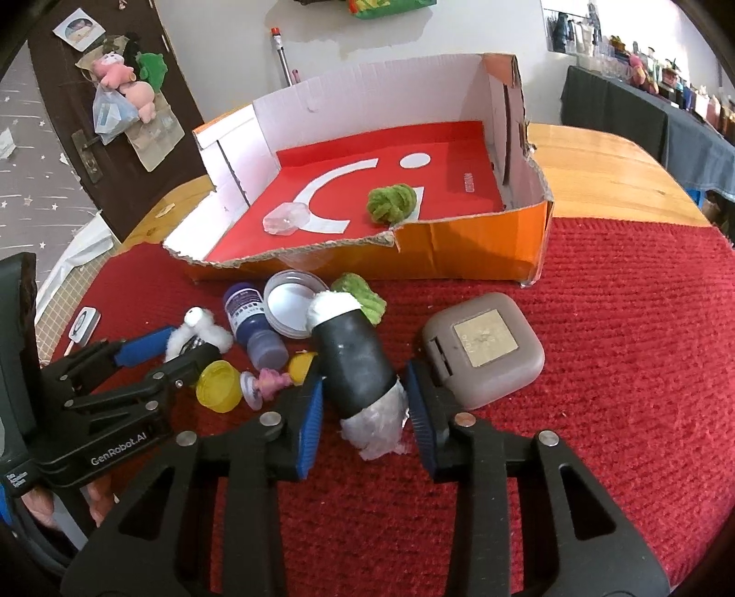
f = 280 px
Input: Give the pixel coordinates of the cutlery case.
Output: not in frame
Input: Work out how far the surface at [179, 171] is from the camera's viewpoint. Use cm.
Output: 111.5 centimetres
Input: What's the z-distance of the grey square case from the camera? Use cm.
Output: 10.8 centimetres
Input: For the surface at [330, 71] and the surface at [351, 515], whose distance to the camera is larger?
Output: the surface at [330, 71]
